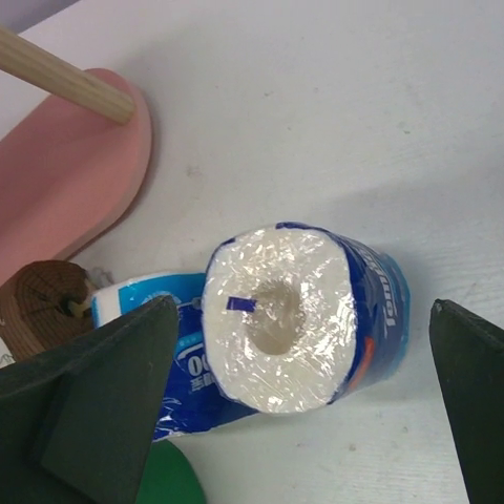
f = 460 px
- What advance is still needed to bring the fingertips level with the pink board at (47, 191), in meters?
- 0.280 meters
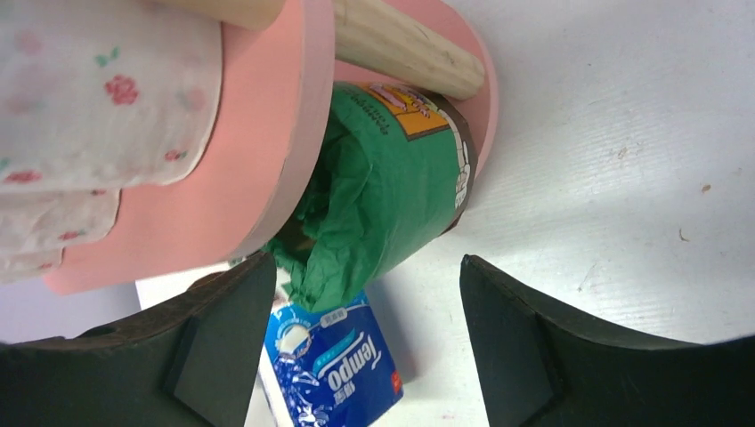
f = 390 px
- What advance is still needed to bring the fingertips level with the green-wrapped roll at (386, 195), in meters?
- 0.033 meters
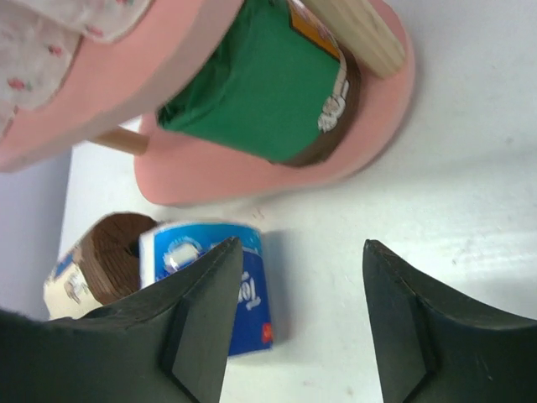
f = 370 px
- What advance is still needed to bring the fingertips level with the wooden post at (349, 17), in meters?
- 0.147 meters
